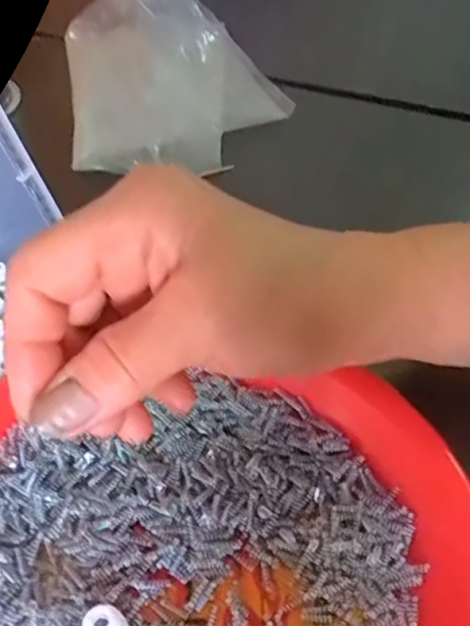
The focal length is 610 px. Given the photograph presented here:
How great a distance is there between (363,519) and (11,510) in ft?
0.47

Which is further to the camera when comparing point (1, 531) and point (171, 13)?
point (171, 13)

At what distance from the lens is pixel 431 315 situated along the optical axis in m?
0.22

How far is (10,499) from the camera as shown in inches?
9.96

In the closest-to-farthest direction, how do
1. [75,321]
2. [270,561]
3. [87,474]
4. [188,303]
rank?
1. [188,303]
2. [75,321]
3. [270,561]
4. [87,474]

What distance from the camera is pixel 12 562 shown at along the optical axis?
0.24 meters

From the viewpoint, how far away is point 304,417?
0.27 metres

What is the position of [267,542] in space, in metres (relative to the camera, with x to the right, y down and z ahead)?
(0.013, 0.090, 0.236)

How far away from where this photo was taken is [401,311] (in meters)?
0.21

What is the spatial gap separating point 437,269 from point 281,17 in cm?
66.9

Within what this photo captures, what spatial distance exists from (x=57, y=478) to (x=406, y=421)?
0.488 feet

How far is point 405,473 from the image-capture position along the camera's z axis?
24.3 centimetres

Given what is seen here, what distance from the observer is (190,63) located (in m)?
0.47

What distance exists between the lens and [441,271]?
0.696 ft

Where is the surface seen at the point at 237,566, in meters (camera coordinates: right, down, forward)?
(0.001, 0.098, 0.232)

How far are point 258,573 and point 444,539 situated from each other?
7.2 cm

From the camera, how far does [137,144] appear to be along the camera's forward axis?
1.364 feet

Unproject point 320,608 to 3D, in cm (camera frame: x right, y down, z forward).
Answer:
(3.1, 10.9, 22.1)

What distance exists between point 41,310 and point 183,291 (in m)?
0.05

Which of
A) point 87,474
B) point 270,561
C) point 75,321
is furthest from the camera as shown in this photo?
point 87,474

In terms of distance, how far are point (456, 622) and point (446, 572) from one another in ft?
0.06

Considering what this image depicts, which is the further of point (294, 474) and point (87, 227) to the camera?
point (294, 474)
